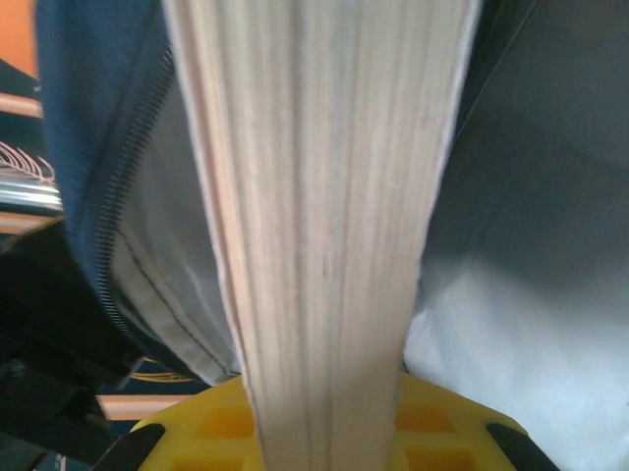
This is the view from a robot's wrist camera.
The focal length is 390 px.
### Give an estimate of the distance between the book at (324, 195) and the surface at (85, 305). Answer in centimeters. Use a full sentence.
The surface at (85, 305) lies at a distance from the book at (324, 195) of about 12.6 centimetres.

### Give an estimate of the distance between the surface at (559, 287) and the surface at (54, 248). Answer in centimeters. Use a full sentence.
The surface at (54, 248) lies at a distance from the surface at (559, 287) of about 20.2 centimetres.

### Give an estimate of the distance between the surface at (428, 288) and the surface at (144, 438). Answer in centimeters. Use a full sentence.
The surface at (144, 438) lies at a distance from the surface at (428, 288) of about 23.1 centimetres.

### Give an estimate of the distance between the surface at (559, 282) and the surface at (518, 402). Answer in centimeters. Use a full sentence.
The surface at (518, 402) lies at a distance from the surface at (559, 282) of about 6.9 centimetres.

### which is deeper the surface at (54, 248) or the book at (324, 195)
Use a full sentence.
For the surface at (54, 248) versus the book at (324, 195), the deeper object is the surface at (54, 248).

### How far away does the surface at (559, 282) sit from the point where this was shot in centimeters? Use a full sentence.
The camera sees the surface at (559, 282) at a depth of 17.1 centimetres.

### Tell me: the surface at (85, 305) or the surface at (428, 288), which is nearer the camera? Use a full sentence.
The nearer to the camera, of the surface at (85, 305) and the surface at (428, 288), is the surface at (85, 305).

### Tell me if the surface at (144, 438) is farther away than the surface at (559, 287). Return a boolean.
false

